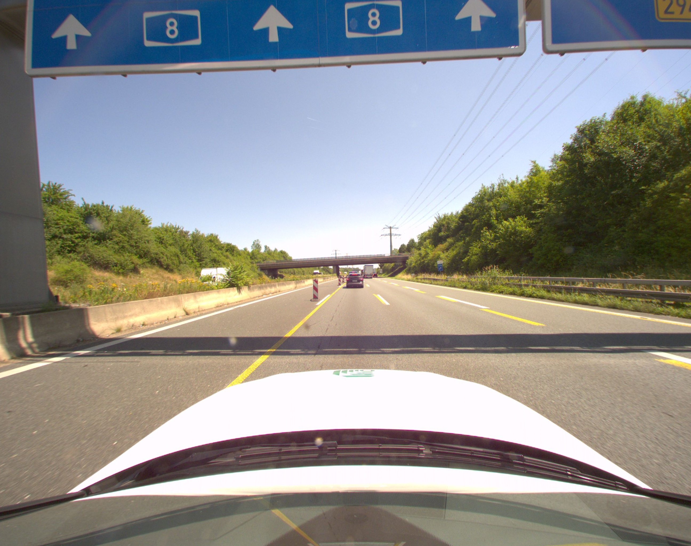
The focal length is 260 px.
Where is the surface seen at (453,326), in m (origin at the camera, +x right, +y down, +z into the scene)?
(2.89, 1.52, 7.22)

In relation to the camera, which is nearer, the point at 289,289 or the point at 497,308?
the point at 497,308

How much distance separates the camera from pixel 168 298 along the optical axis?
30.3ft

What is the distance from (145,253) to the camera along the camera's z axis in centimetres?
4110

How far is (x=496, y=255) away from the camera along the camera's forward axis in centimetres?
2874

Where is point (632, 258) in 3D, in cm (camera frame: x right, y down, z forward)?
(1624, -72, 1488)

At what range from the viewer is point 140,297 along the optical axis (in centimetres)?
870

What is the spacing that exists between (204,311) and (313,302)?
5.13 metres

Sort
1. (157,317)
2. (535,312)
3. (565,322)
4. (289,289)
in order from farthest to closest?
(289,289) > (535,312) > (157,317) > (565,322)

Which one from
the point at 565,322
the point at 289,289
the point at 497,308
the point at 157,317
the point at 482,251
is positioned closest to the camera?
the point at 565,322

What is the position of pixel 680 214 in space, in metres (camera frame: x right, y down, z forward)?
(16.34, -2.80, 12.79)

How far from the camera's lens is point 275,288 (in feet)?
70.1

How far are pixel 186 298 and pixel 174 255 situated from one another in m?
46.5

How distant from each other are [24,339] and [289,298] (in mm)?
11453

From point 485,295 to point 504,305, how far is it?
5.19 metres

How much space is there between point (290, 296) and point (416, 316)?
11.2 metres

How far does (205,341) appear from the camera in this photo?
19.6ft

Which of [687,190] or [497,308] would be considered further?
[687,190]

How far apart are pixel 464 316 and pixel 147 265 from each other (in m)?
46.6

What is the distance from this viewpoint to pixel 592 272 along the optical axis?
16.6 m

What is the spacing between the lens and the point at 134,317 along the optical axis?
304 inches

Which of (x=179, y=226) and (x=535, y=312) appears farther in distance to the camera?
(x=179, y=226)

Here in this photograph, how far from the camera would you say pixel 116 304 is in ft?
23.8
